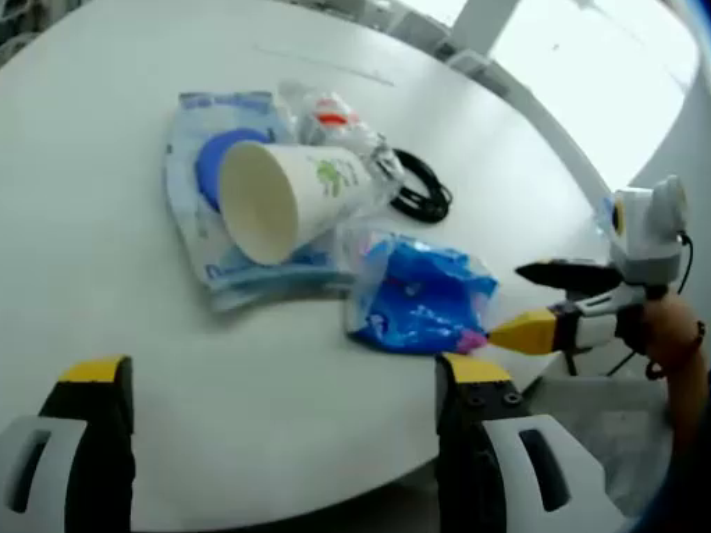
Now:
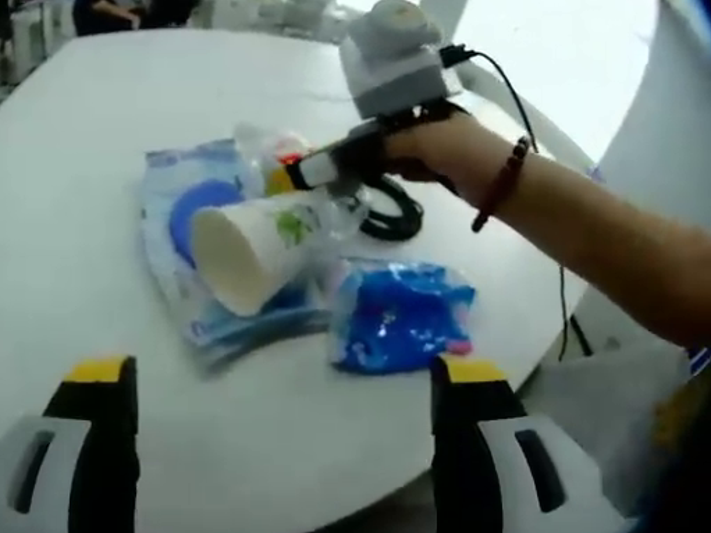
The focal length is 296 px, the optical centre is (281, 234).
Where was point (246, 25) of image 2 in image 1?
[288, 0]
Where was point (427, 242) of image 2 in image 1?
[451, 230]
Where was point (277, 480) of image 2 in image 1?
[274, 453]
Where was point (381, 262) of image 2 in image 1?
[408, 238]
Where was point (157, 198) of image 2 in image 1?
[186, 136]
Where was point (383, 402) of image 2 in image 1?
[394, 382]
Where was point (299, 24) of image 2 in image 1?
[341, 7]
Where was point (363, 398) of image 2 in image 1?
[375, 375]
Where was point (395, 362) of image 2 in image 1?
[413, 342]
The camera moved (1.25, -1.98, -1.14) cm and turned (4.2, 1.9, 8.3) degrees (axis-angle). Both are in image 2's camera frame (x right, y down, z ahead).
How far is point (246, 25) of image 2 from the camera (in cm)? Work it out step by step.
Match in image 1: (288, 0)
Lens distortion: too large to triangulate
Estimated depth ~ 244.2 cm
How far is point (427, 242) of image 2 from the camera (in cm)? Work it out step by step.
Match in image 1: (451, 230)
Lens distortion: too large to triangulate
Estimated depth ~ 31.0 cm
